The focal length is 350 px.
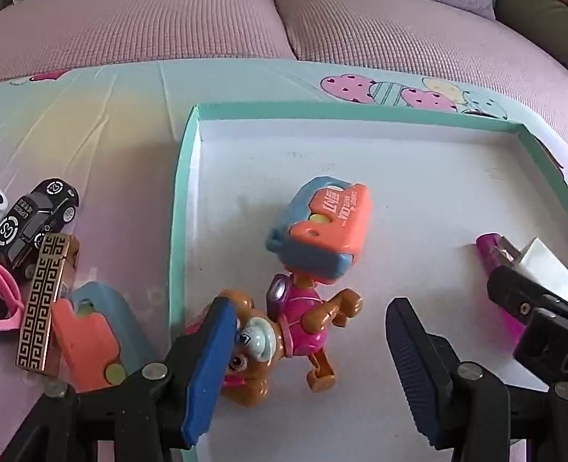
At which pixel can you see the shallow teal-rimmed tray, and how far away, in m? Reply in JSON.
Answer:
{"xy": [183, 191], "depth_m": 0.180}

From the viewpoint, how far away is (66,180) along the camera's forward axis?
8.07 inches

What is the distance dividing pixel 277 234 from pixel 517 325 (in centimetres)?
14.5

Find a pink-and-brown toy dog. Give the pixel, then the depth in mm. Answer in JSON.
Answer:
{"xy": [304, 326], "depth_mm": 138}

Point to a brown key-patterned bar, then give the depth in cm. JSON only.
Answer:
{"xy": [43, 298], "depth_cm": 14.9}

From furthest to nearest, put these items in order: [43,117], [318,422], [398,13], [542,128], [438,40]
1. [398,13]
2. [438,40]
3. [542,128]
4. [43,117]
5. [318,422]

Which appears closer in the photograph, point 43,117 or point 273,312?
point 273,312

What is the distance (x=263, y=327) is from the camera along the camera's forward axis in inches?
5.04

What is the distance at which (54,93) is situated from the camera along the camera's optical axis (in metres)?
0.26

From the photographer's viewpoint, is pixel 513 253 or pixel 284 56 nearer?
pixel 513 253

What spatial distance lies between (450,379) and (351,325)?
0.10 m

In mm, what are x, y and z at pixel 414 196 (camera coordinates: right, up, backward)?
(90, 23, -224)

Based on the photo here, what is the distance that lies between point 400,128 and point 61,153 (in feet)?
0.86

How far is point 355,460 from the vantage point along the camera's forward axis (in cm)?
13.0

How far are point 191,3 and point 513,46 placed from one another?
2.116ft

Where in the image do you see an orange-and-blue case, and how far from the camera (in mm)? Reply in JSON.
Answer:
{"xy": [321, 225], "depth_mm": 156}

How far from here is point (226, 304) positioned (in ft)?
0.36

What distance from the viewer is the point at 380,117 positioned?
243 mm

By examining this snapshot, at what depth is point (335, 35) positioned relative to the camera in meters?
0.43

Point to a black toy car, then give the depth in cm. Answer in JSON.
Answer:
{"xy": [35, 219], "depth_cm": 16.3}

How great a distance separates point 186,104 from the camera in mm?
264

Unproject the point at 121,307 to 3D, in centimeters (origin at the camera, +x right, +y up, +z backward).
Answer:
(-7.9, -3.7, -15.2)
